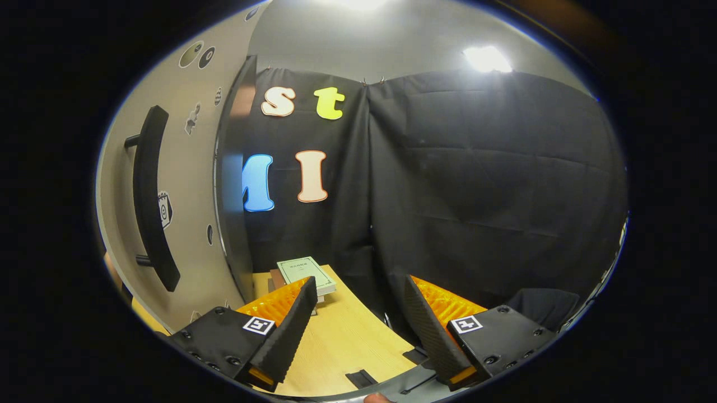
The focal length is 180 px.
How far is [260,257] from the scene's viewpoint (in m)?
0.775

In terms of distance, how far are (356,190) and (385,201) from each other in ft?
0.623

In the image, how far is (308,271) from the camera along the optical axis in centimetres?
62.0

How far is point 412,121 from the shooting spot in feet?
2.695

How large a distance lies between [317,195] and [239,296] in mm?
707

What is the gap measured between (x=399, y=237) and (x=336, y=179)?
19.82 inches

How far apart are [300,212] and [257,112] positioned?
65.9 cm

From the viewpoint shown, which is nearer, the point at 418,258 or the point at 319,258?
the point at 418,258

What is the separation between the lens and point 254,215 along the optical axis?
0.746m

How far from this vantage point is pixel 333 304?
0.549 m

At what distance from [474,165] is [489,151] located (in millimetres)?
108

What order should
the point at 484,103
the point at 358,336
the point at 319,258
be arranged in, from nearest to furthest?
the point at 358,336
the point at 484,103
the point at 319,258

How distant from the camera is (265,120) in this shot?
0.726 metres

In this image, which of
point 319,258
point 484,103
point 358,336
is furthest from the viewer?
point 319,258

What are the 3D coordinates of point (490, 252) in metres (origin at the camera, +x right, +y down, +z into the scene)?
(0.576, 0.231, 0.600)

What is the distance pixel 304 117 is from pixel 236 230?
76.9cm

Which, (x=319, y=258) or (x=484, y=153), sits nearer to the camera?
(x=484, y=153)

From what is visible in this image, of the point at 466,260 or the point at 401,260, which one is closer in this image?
the point at 466,260

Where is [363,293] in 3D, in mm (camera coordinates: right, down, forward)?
(29, 632, 1013)

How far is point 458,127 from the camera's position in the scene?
2.207 ft

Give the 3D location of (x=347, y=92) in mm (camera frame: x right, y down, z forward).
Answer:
(-83, -865, 976)

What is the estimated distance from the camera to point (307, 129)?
874 millimetres

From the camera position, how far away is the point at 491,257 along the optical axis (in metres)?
0.596
